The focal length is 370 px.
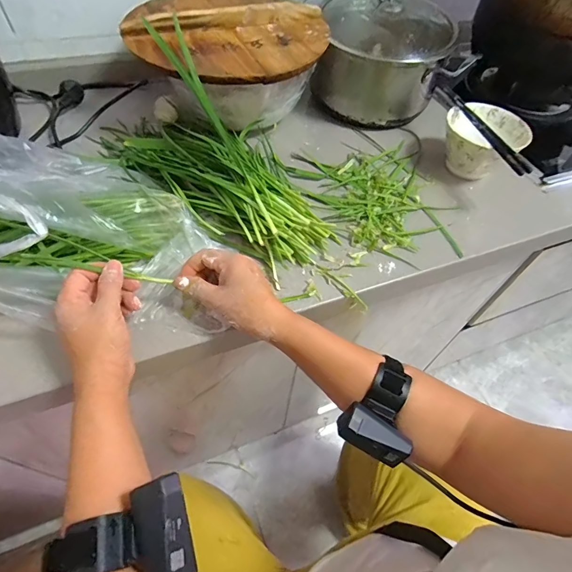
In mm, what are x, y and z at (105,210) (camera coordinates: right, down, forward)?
(-213, -89, 434)

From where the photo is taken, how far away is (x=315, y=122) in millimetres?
666

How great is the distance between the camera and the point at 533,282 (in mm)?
1492

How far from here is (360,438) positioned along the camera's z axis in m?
0.347

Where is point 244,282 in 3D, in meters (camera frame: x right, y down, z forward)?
(-0.043, -0.004, 0.384)

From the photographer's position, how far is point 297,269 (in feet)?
1.567

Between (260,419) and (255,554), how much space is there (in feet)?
1.901

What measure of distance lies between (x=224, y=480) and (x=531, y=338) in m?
1.128

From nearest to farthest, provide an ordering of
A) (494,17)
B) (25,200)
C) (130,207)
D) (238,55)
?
1. (25,200)
2. (130,207)
3. (238,55)
4. (494,17)

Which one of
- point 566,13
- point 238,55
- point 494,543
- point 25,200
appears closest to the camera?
point 494,543

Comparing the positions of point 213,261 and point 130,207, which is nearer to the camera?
point 213,261

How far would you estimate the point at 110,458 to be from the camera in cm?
30.8

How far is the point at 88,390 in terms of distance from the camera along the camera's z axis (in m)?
0.326

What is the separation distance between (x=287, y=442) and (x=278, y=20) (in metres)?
1.004

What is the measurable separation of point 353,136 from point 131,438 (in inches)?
22.50

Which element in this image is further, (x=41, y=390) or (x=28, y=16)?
(x=28, y=16)

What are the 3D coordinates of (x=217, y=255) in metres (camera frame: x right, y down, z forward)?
(-0.074, -0.034, 0.399)

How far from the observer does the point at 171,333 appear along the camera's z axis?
413 millimetres

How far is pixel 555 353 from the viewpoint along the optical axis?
129.3 cm

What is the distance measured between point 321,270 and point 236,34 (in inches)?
14.86

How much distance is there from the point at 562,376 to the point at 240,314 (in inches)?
52.85

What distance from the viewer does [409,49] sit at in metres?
0.577

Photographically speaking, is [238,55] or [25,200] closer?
[25,200]
